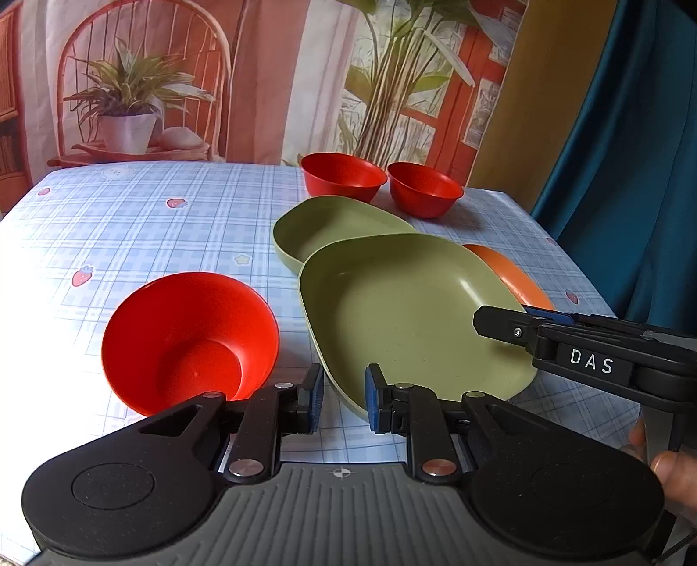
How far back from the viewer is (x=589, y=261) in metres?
0.50

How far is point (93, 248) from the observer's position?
0.870 feet

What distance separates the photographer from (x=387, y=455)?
0.19 metres

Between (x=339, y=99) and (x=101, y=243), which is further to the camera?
(x=339, y=99)

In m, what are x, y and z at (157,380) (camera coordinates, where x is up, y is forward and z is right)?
(-0.062, 0.182, -0.122)

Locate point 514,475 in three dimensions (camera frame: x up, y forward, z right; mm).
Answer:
(-38, 52, 34)

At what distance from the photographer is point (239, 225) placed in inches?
13.40

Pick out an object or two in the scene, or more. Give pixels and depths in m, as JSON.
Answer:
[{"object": "red bowl", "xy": [187, 339], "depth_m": 0.208}, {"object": "table", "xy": [129, 226], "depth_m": 0.302}]

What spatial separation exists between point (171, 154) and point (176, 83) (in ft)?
0.46

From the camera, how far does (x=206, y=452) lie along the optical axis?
0.07m

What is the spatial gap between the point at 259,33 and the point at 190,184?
278 mm

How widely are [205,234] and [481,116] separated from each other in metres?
0.53

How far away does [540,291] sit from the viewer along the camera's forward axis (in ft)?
1.04

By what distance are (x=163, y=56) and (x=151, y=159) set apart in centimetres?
20.3

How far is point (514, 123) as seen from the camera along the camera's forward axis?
21.66 inches

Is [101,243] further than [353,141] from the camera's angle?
No

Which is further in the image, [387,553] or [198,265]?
[198,265]

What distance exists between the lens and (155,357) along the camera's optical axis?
187 mm
